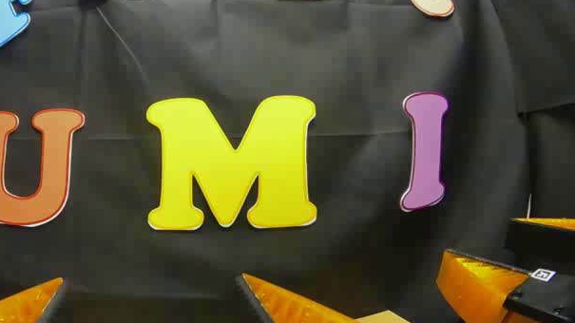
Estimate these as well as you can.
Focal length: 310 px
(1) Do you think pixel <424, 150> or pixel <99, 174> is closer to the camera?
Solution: Pixel <99, 174>.
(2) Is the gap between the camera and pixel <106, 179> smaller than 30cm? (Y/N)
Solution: N.
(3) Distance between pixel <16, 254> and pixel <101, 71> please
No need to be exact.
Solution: About 48cm.
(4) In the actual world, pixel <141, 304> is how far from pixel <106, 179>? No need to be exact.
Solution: About 31cm.
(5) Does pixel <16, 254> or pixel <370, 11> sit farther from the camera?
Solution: Pixel <370, 11>.
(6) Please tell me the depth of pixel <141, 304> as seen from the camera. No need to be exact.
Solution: About 52cm.
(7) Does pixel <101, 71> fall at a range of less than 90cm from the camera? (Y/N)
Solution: Y.
